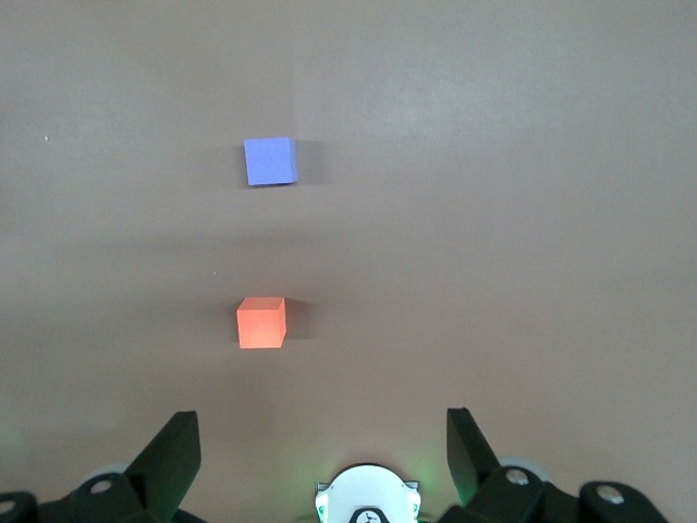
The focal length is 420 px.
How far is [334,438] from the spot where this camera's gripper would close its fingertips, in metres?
0.617

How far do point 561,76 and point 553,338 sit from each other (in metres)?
0.394

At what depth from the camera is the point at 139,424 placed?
0.728m

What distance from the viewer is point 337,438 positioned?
2.394 ft

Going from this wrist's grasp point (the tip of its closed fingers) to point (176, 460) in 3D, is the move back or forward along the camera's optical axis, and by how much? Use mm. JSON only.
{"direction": "back", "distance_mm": 34}

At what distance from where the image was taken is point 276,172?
575 mm

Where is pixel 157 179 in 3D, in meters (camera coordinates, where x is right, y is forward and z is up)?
(-0.289, 0.625, 0.125)

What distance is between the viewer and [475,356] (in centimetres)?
68.8

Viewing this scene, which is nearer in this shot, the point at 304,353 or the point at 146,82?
the point at 146,82

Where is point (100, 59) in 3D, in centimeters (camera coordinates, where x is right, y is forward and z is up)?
(-35.2, 58.5, 28.6)

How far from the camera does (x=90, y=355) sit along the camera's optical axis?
2.288ft

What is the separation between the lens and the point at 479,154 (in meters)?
0.609

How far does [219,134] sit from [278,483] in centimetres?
60.4

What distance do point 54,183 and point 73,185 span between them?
0.028 metres

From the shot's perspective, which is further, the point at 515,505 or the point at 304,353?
the point at 304,353

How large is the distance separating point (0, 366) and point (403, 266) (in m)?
0.695

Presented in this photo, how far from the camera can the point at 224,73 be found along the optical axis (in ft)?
1.928

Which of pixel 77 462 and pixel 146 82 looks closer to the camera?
pixel 146 82

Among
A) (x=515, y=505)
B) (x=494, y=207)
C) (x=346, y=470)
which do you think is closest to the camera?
(x=515, y=505)

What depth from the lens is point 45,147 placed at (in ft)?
2.020

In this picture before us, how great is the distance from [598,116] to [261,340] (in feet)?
1.911

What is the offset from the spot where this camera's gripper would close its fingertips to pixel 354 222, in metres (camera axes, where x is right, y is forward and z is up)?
(0.016, 0.473, 0.121)

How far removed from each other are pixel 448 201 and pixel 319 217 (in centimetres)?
19.3

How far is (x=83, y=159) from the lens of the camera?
0.619m

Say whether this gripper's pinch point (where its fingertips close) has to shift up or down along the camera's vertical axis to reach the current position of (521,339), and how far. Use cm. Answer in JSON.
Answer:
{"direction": "down", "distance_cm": 6.3}

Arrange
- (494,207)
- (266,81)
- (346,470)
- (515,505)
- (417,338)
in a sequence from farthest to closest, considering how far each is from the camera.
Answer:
(346,470), (417,338), (494,207), (266,81), (515,505)

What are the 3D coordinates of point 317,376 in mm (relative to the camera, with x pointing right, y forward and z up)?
(-56, 700, -188)
